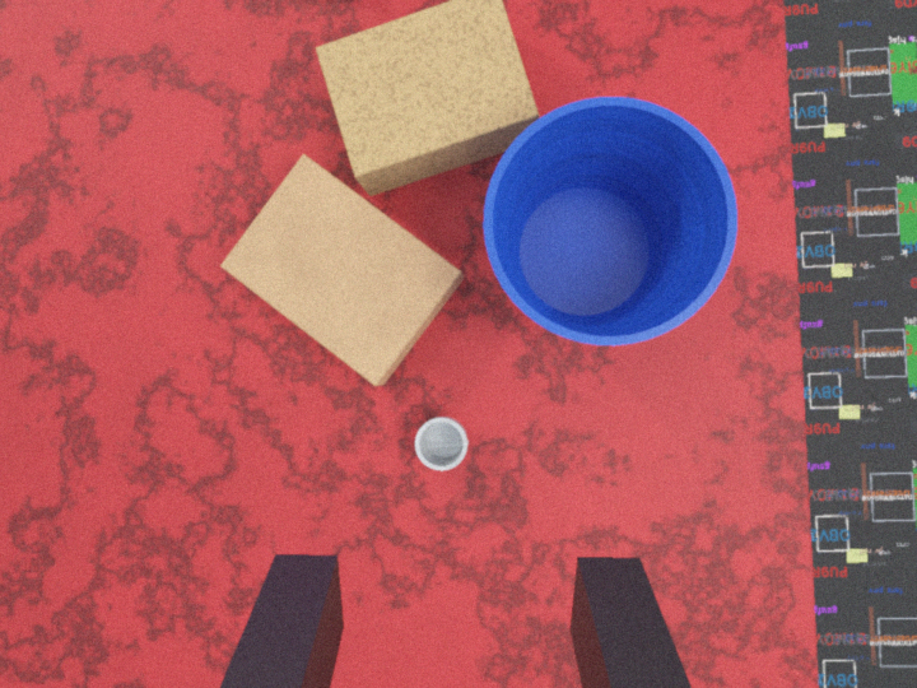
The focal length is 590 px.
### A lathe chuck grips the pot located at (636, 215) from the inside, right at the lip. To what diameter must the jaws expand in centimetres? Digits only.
11.7

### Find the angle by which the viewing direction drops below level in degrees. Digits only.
86

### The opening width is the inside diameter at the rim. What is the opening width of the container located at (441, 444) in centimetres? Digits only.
2.7

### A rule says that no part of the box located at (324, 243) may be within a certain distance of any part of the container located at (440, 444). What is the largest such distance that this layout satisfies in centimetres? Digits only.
3.8

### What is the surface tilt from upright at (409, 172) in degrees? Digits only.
0

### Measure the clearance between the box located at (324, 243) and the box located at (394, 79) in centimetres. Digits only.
0.6

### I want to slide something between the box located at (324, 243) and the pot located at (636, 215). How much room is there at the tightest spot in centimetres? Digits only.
2.8

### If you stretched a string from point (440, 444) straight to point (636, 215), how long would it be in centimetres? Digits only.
19.4

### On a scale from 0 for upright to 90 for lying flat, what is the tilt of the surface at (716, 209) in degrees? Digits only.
11

